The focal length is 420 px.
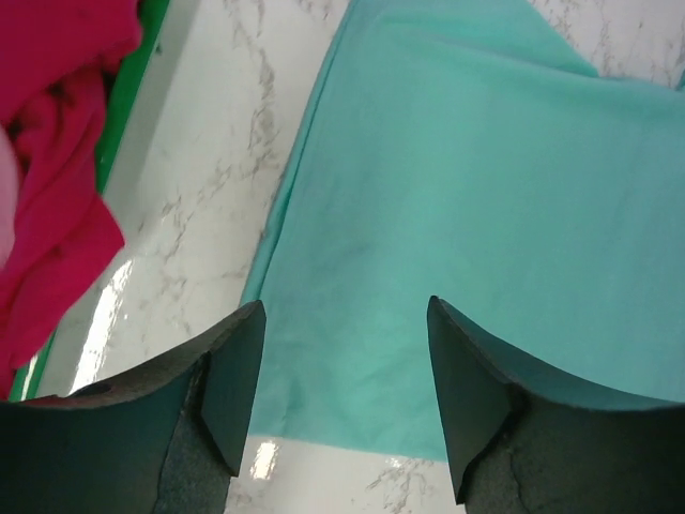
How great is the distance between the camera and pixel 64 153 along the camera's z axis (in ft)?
0.648

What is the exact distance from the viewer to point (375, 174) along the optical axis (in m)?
0.345

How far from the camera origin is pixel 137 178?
0.939 feet

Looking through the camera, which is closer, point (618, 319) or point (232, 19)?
point (232, 19)

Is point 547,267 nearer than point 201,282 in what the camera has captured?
No

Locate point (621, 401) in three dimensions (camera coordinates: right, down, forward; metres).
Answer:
(0.043, 0.022, 0.065)

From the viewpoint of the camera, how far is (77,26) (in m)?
0.186

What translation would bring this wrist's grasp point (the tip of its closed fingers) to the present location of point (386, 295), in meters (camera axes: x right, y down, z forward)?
(0.035, 0.012, 0.211)

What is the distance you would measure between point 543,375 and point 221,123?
11.09 inches

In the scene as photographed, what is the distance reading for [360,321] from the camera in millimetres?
355

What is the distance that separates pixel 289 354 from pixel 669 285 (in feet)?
1.479

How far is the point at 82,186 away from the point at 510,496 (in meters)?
0.224

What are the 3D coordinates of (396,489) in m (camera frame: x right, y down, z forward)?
(0.045, 0.215, 0.387)

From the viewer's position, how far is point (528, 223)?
0.404 metres

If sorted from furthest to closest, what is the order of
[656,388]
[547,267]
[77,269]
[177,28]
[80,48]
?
[656,388] → [547,267] → [177,28] → [77,269] → [80,48]

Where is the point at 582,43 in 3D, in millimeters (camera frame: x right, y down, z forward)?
(229, -210, 404)

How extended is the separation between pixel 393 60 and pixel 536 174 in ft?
0.579

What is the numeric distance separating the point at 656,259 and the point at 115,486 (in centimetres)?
56.6

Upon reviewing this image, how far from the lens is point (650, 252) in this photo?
46.8 cm

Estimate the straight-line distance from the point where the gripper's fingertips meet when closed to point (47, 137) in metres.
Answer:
0.162

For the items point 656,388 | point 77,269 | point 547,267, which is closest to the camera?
point 77,269

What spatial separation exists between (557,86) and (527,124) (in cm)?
5.1

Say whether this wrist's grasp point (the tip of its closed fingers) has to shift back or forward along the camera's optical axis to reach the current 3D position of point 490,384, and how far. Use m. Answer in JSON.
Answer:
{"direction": "back", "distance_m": 0.066}

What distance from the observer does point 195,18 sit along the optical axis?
287 mm

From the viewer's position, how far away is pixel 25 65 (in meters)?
0.181

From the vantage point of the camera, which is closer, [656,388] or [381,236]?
[381,236]

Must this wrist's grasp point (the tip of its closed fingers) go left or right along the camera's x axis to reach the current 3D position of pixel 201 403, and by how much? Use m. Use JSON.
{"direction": "left", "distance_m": 0.028}
